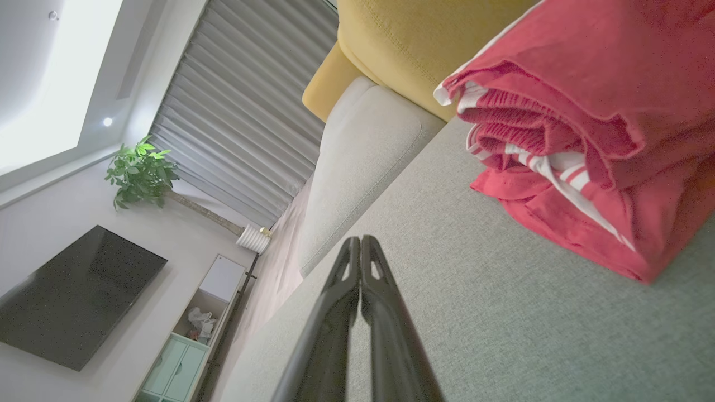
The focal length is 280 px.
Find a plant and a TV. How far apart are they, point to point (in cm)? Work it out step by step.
Plant: pixel (140, 173), depth ≈ 305.2 cm
TV: pixel (72, 296), depth ≈ 210.3 cm
Gap in the image plane ≈ 116.3 cm
Depth gap = 305.2 - 210.3 = 94.9 cm
Straight-line distance = √(gap in the image plane² + depth gap²) = √(116.3² + 94.9²) = 150.1 cm
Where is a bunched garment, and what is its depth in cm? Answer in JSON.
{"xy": [592, 140], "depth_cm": 11.7}
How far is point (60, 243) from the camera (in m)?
2.366
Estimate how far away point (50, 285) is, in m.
2.052
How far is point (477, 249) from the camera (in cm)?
22.5
